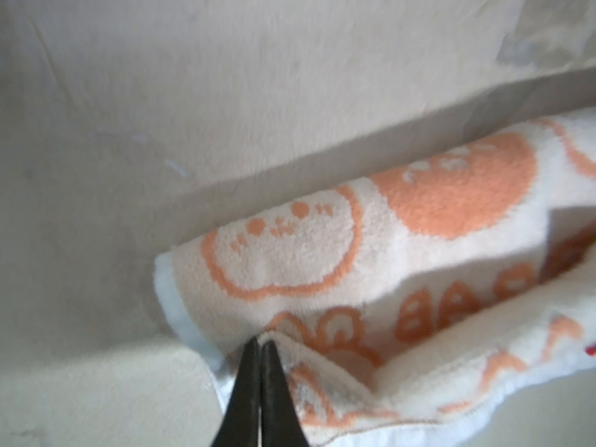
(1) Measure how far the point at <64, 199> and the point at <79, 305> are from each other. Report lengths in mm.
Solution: ~37 millimetres
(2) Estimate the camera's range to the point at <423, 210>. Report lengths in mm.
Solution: ~87 millimetres
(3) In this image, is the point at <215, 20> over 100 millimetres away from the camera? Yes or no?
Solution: No
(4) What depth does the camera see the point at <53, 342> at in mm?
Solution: ~81 millimetres
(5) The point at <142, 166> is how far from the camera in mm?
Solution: ~75 millimetres
